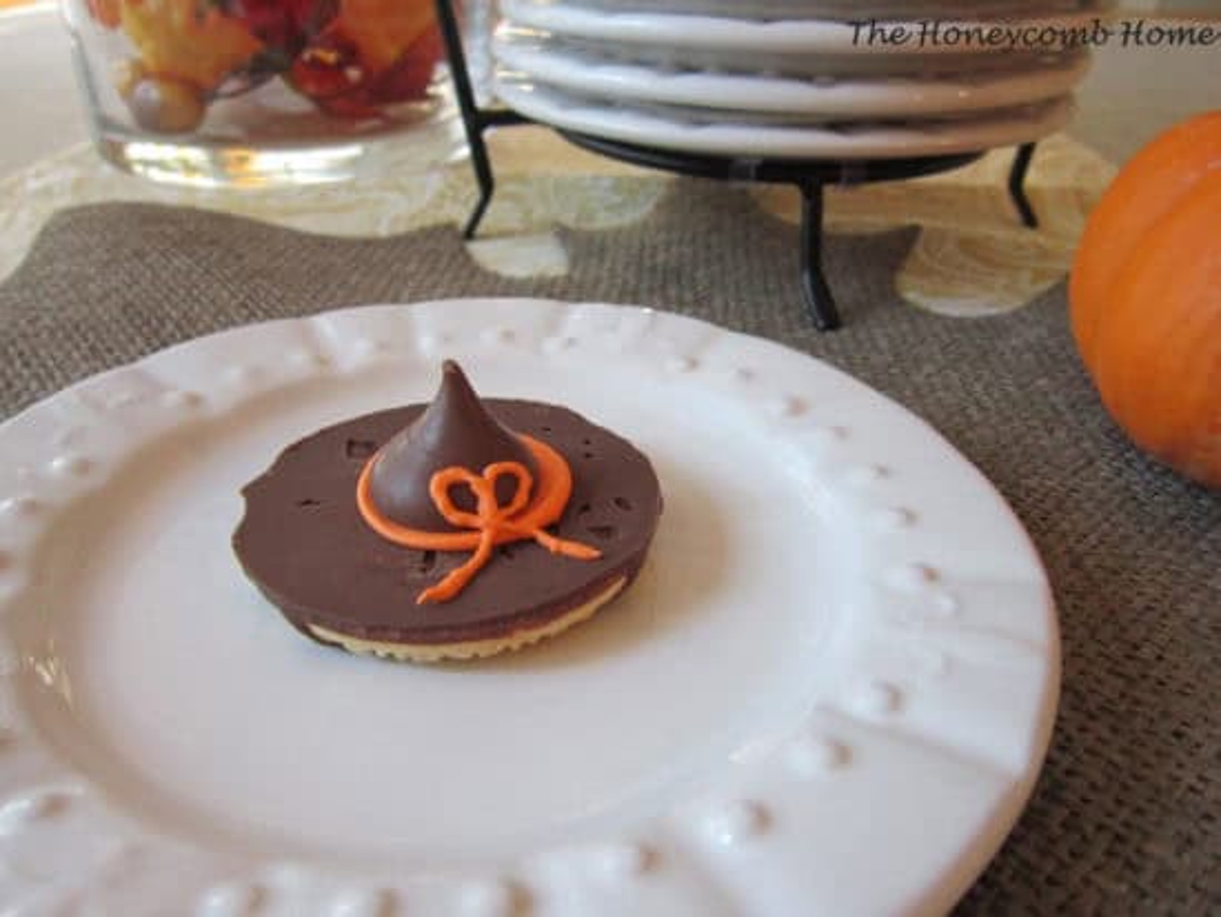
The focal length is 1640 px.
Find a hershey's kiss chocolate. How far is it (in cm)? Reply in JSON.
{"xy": [440, 451], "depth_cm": 22.5}
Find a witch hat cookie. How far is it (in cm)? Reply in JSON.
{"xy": [447, 527], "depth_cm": 22.3}
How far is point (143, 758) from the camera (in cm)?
20.1
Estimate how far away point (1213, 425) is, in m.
0.26
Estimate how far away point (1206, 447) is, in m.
0.27
